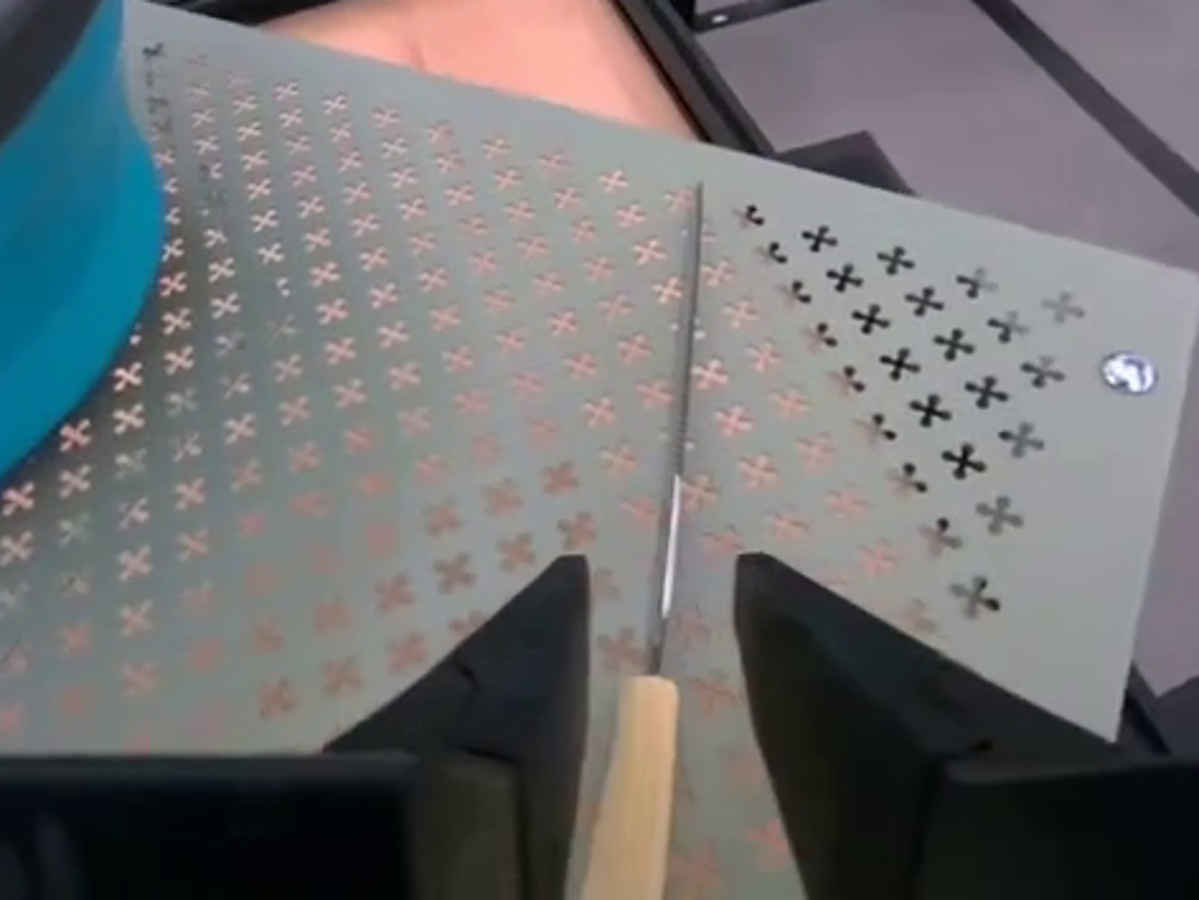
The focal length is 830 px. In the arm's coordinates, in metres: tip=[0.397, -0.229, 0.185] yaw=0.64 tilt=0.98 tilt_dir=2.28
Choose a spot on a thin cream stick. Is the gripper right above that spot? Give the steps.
Thin cream stick: pixel (643, 746)
Going straight down, the gripper lands at: (663, 668)
Gap right in the picture ≈ -0.004 m
Gap up in the picture ≈ -0.012 m
Picture right, in the arm's axes = (cos(yaw), sin(yaw)) = (cos(0.64), sin(0.64)) = (0.802, 0.597)
Picture up, in the arm's axes = (-sin(yaw), cos(yaw)) = (-0.597, 0.802)
Move = gap right · picture right + gap up · picture up = -0.004 · (0.802, 0.597) + (-0.012) · (-0.597, 0.802) = (0.004, -0.012) m
Target = tip + move = (0.397, -0.229) + (0.004, -0.012) = (0.401, -0.241) m
Length of the move = √(0.004² + (-0.012)²) = 0.013 m
Lined up (within 0.02 m)? 0.013 < 0.02, so yes
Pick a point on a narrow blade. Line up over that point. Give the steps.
Narrow blade: pixel (676, 443)
Going straight down, the gripper lands at: (663, 668)
Gap right in the picture ≈ 0.004 m
Gap up in the picture ≈ 0.043 m
Picture right, in the arm's axes = (cos(yaw), sin(yaw)) = (cos(0.64), sin(0.64)) = (0.802, 0.597)
Picture up, in the arm's axes = (-sin(yaw), cos(yaw)) = (-0.597, 0.802)
Move = gap right · picture right + gap up · picture up = 0.004 · (0.802, 0.597) + 0.043 · (-0.597, 0.802) = (-0.022, 0.037) m
Target = tip + move = (0.397, -0.229) + (-0.022, 0.037) = (0.375, -0.192) m
Length of the move = √((-0.022)² + 0.037²) = 0.043 m
Lined up before the move (within 0.02 m)? 0.043 ≥ 0.02, so no
